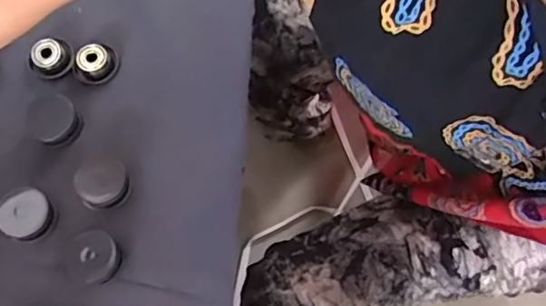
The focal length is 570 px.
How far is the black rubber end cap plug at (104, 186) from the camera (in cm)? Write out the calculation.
Opposite edges: (73, 183), (129, 183)
Real size ≈ 3.8 cm
Size in pixels = 129 − 73 = 56 px
Depth = focal length × real size ÷ size in pixels = 570 × 3.8 ÷ 56 = 38.7 cm
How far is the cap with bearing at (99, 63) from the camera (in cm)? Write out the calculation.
Opposite edges: (74, 63), (118, 63)
Real size ≈ 3.2 cm
Size in pixels = 118 − 74 = 44 px
Depth = focal length × real size ÷ size in pixels = 570 × 3.2 ÷ 44 = 41.5 cm
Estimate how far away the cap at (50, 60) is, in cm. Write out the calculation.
Opposite edges: (29, 58), (71, 58)
Real size ≈ 3.1 cm
Size in pixels = 71 − 29 = 42 px
Depth = focal length × real size ÷ size in pixels = 570 × 3.1 ÷ 42 = 42.1 cm
